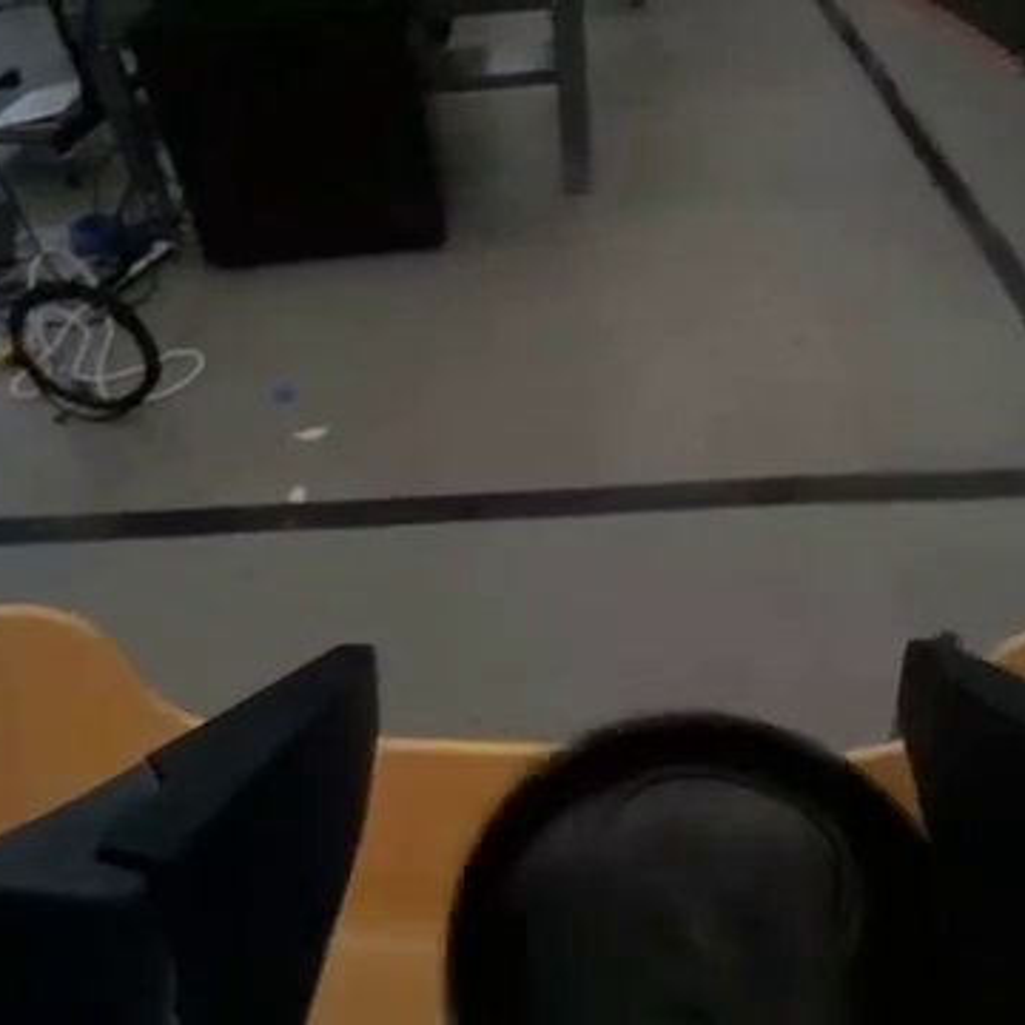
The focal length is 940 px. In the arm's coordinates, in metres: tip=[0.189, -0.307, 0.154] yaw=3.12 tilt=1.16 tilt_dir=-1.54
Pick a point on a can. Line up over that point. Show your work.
Can: at (656, 884)
Going straight down, the gripper lands at: (627, 715)
Error right in the picture ≈ 0.001 m
Error up in the picture ≈ -0.020 m
Picture right, in the arm's axes = (cos(yaw), sin(yaw)) = (cos(3.12), sin(3.12)) = (-1.000, 0.022)
Picture up, in the arm's axes = (-sin(yaw), cos(yaw)) = (-0.022, -1.000)
Move = error right · picture right + error up · picture up = 0.001 · (-1.000, 0.022) + (-0.020) · (-0.022, -1.000) = (-0.001, 0.020) m
Goal = tip + move = (0.189, -0.307) + (-0.001, 0.020) = (0.188, -0.287) m
Length of the move = √((-0.001)² + 0.020²) = 0.02002 m
Lined up to begin with (within 0.02 m)? 0.02002 ≥ 0.02, so no
